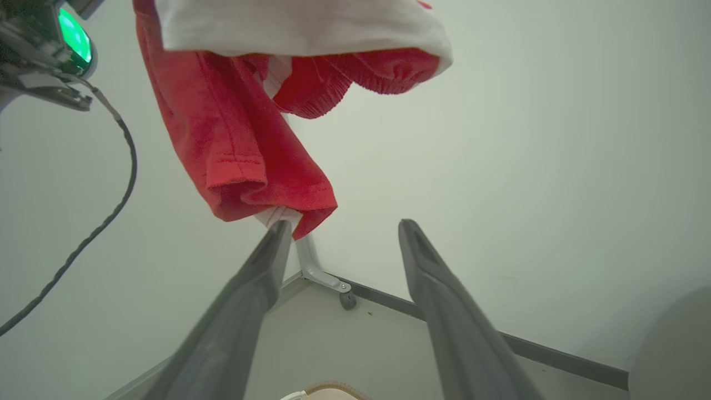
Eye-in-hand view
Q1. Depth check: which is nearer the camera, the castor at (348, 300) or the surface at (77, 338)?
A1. The surface at (77, 338).

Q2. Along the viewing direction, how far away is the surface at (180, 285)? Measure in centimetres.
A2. 66.5 centimetres.

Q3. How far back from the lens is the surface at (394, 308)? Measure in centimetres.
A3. 84.5 centimetres.

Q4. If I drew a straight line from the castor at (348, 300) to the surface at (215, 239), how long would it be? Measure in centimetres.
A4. 43.0 centimetres.

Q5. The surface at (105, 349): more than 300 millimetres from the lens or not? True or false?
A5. True.

